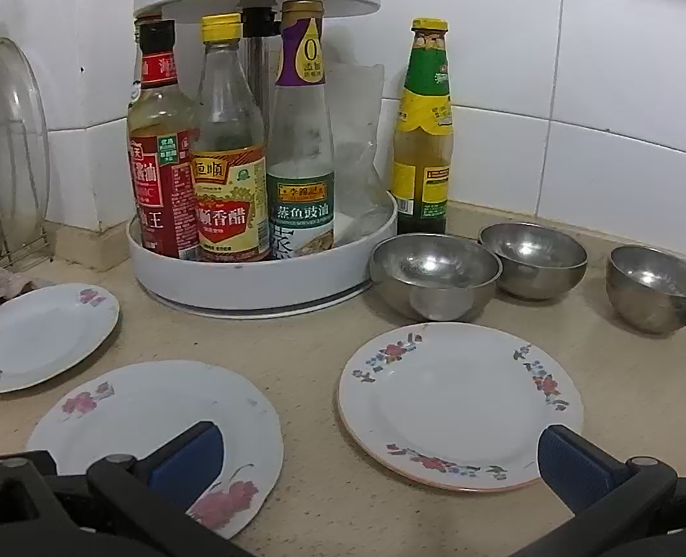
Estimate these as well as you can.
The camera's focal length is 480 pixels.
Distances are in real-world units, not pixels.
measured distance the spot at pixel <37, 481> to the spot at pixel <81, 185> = 53.0 cm.
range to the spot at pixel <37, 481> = 6.8 cm.
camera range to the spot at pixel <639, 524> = 6.2 cm.
